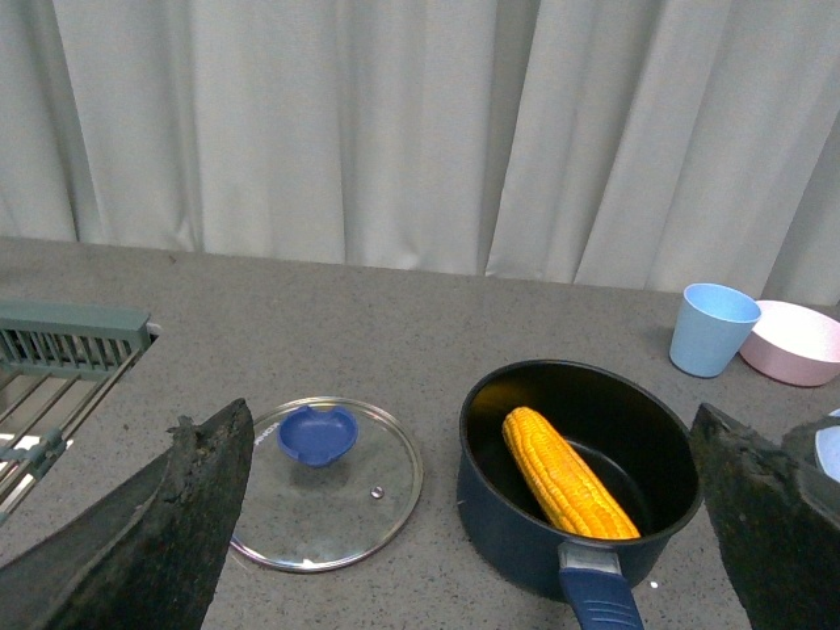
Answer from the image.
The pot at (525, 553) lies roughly 10.6 inches from the fingertips.
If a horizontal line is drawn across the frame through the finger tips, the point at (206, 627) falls below it.
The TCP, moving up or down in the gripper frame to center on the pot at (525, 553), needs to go 8.9 inches down.
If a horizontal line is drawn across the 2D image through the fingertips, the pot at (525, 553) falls below it.
